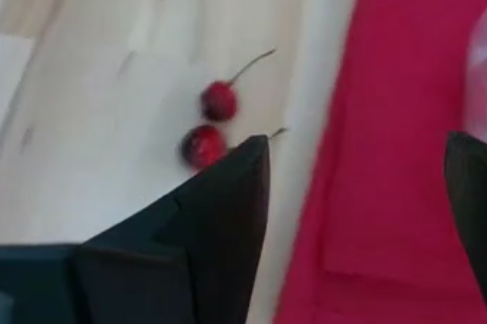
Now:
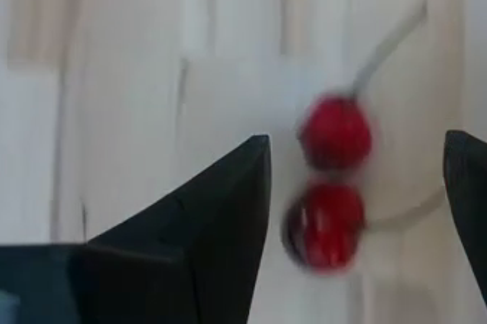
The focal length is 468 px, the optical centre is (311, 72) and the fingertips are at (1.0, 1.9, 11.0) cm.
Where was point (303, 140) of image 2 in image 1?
[200, 104]
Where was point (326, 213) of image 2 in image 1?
[208, 142]
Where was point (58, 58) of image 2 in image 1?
[36, 34]
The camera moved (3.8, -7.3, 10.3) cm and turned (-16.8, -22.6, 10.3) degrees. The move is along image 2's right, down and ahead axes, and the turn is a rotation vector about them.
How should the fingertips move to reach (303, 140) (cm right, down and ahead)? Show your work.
In image 1: (200, 104)
Lens distortion: small
With the camera's turn undone = (200, 104) rotated by (16.8, 22.6, -10.3) degrees = (382, -33)
Disparity in y = -33 - 140 = -173 px
Pixels from centre = -33 - 72 = -105 px
Depth = (focal length * move down - pixels from centre * move ahead) / disparity = (468 * (-7.3) - (-105) * 10.3) / (-173) = (-3416.4 - (-1081.5)) / (-173) = -2334.9 / (-173) = 13.5 cm
Right of the camera = (x - centre x) * depth / focal length = (303 - 311) * 13.5 / 468 = -0.2 cm
Down from the camera = (y - centre y) * depth / focal length = (140 - 72) * 13.5 / 468 = 2.0 cm
Offset = (right, down, depth) - fingertips = (-0.2, 2.0, 13.5) - (1.0, 1.9, 11.0) = (-1.2, 0.1, 2.5) cm
Is that point where the fingertips would close? no
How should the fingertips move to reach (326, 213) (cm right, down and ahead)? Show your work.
In image 1: (208, 142)
Lens distortion: small
With the camera's turn undone = (208, 142) rotated by (16.8, 22.6, -10.3) degrees = (397, 3)
Disparity in y = 3 - 213 = -210 px
Pixels from centre = 3 - 72 = -69 px
Depth = (focal length * move down - pixels from centre * move ahead) / disparity = (468 * (-7.3) - (-69) * 10.3) / (-210) = (-3416.4 - (-710.7)) / (-210) = -2705.7 / (-210) = 12.9 cm
Right of the camera = (x - centre x) * depth / focal length = (326 - 311) * 12.9 / 468 = 0.4 cm
Down from the camera = (y - centre y) * depth / focal length = (213 - 72) * 12.9 / 468 = 3.9 cm
Offset = (right, down, depth) - fingertips = (0.4, 3.9, 12.9) - (1.0, 1.9, 11.0) = (-0.6, 2.0, 1.9) cm
Is that point where the fingertips would close? no
